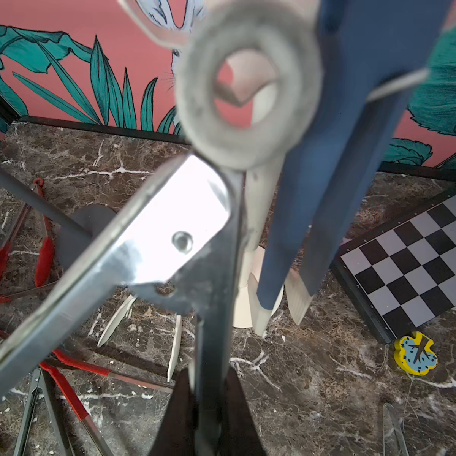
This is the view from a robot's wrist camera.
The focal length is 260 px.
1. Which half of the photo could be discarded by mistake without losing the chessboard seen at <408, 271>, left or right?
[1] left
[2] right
1
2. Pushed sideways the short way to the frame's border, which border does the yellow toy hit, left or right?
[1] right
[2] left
1
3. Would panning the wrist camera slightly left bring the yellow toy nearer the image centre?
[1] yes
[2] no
2
